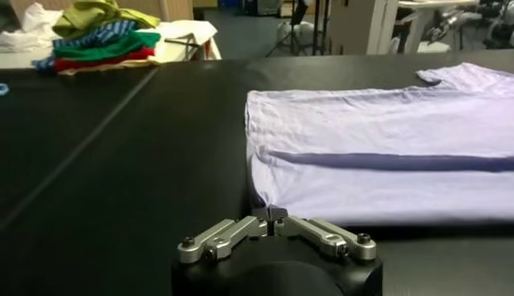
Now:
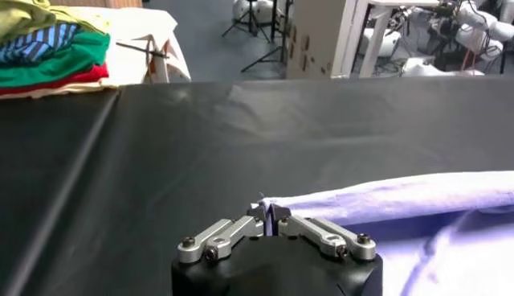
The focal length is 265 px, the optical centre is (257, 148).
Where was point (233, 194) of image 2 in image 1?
[234, 119]
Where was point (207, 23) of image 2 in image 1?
[252, 46]
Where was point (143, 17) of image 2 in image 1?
[189, 25]
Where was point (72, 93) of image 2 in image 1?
[127, 68]
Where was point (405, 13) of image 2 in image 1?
[449, 21]
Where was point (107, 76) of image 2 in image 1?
[153, 54]
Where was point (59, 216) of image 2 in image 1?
[107, 127]
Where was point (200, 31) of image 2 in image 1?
[245, 53]
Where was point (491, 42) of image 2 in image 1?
out of view
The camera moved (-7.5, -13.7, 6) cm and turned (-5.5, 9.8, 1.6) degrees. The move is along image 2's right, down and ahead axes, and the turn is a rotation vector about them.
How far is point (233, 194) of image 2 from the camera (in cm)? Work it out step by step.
Same point in image 1: (234, 119)
Lens distortion: small
Corrected for the turn = (234, 119) rotated by (5.5, -9.8, -1.6) degrees = (185, 93)
Disparity in y = 93 - 194 = -101 px
Pixels from centre = 93 - 148 = -55 px
Depth = (focal length × move down - pixels from centre × move ahead) / disparity = (265 × (-13.7) - (-55) × 6) / (-101) = (-3630.5 - (-330)) / (-101) = -3300.5 / (-101) = 32.7 cm
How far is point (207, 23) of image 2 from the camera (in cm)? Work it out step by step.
Same point in image 1: (252, 46)
Lens distortion: small
Corrected for the turn = (252, 46) rotated by (5.5, -9.8, -1.6) degrees = (201, 14)
Disparity in y = 14 - 23 = -9 px, too small to triangulate
Depth by eye ≈ 339.2 cm
